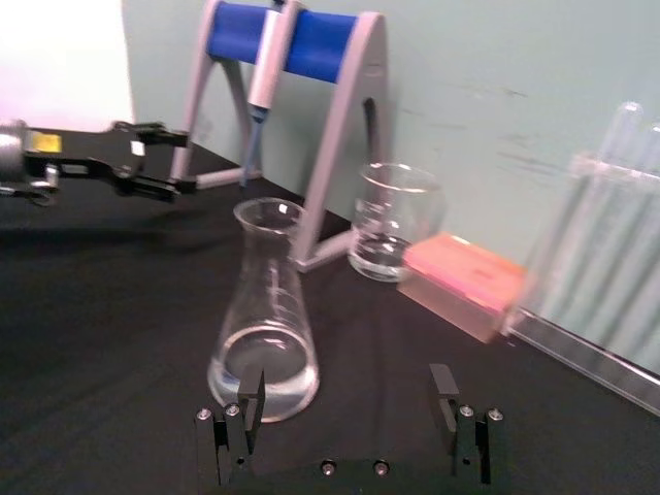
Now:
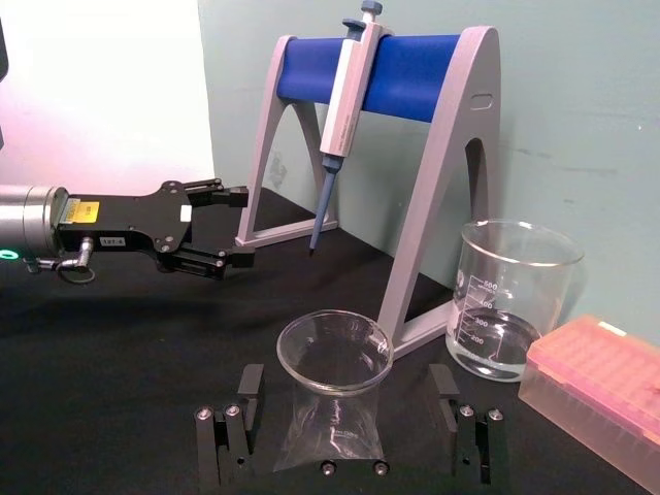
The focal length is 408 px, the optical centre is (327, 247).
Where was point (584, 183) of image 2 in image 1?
[446, 136]
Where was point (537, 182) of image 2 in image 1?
[416, 135]
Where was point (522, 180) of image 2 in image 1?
[406, 134]
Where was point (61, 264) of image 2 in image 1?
[32, 185]
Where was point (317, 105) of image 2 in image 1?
[242, 65]
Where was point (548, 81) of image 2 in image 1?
[423, 58]
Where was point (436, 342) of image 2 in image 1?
[341, 260]
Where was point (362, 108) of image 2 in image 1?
[283, 69]
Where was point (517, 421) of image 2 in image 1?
[395, 303]
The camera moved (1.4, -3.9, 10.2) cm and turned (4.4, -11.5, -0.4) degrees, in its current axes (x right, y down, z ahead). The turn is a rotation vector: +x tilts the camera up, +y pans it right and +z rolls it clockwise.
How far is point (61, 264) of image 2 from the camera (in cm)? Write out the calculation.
Same point in image 1: (32, 185)
Lens distortion: small
Without the rotation = (32, 185) rotated by (-4.4, 11.5, 0.4) degrees = (144, 220)
Shift in x = 144 - 61 = 83 px
Pixels from centre = 144 - 327 = -183 px
Depth = (focal length × move right - pixels from centre × move ahead) / shift = (408 × 1.4 - (-183) × 10.2) / 83 = (571.2 - (-1866.6)) / 83 = 2437.8 / 83 = 29.4 cm
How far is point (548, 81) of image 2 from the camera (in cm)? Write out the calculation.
Same point in image 1: (423, 58)
Lens distortion: small
Without the rotation = (423, 58) rotated by (-4.4, 11.5, 0.4) degrees = (511, 84)
Shift in x = 511 - 548 = -37 px
Pixels from centre = 511 - 327 = 184 px
Depth = (focal length × move right - pixels from centre × move ahead) / shift = (408 × 1.4 - 184 × 10.2) / (-37) = (571.2 - 1876.8) / (-37) = -1305.6 / (-37) = 35.3 cm
